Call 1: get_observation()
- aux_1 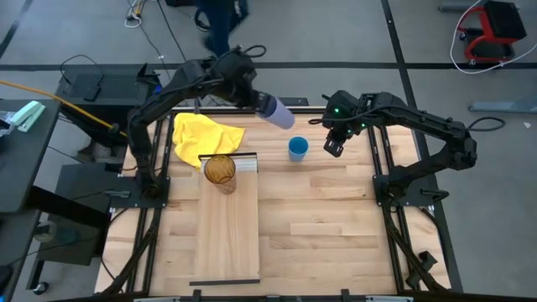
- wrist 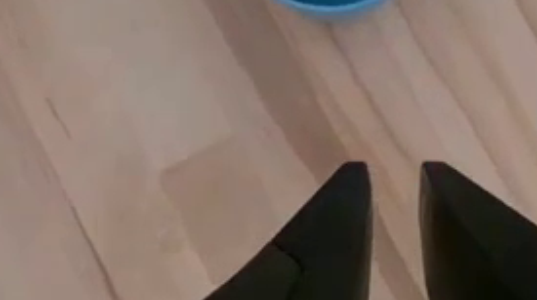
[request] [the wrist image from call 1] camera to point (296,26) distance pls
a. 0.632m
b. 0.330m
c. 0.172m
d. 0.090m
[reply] b
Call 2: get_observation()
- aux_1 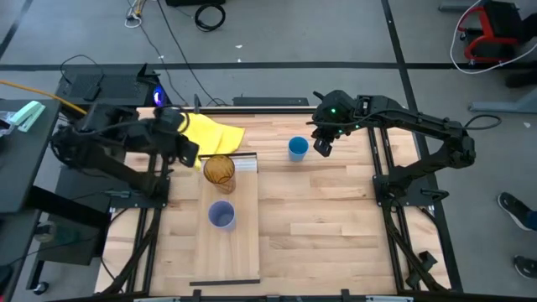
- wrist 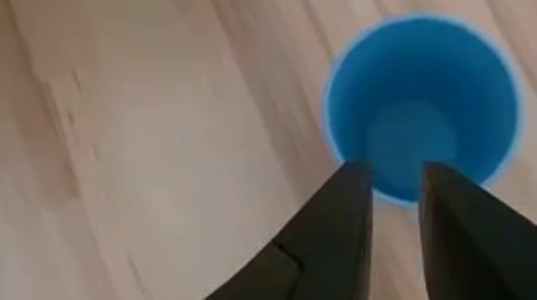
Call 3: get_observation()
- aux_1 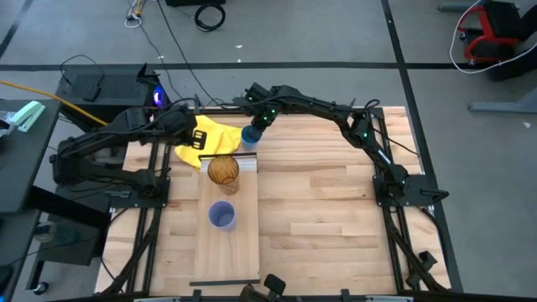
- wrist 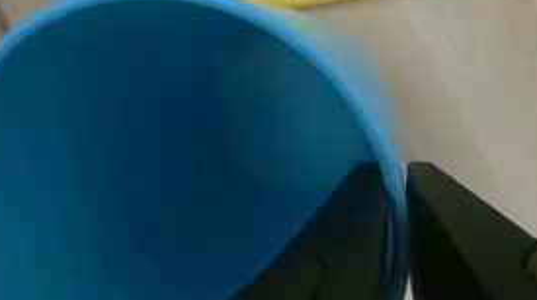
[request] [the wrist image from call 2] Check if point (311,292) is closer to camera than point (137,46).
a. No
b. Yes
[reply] b
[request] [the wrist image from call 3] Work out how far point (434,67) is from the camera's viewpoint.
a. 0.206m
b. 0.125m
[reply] a
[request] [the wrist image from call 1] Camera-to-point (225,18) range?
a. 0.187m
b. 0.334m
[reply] b
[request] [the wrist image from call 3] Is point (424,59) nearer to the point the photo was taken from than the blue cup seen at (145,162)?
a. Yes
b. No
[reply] b
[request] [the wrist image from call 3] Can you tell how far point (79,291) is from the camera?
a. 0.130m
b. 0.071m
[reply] a
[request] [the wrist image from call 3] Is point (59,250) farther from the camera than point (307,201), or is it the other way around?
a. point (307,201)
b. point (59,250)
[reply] a
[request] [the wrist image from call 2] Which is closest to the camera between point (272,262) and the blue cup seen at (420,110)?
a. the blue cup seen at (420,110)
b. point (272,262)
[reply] b
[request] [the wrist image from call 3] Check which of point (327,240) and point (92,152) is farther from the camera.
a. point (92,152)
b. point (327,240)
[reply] a
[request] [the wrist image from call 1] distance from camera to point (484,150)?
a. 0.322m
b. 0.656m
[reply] a
